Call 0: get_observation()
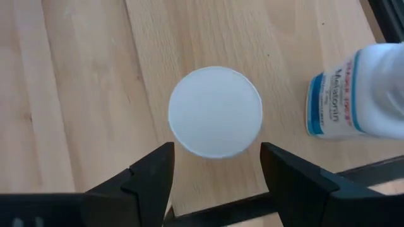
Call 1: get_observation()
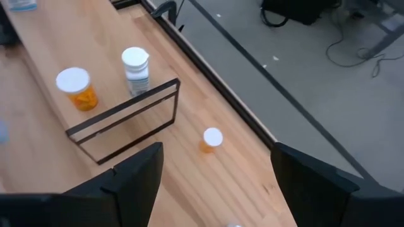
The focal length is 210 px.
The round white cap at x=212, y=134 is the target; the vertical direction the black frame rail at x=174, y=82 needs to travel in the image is down.
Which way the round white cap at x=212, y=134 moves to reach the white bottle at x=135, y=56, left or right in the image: left.
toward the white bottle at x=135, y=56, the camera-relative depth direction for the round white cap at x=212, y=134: closer
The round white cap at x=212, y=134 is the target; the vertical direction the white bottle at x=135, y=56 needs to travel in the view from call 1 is down.
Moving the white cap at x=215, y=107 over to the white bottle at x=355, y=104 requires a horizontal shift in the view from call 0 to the right.
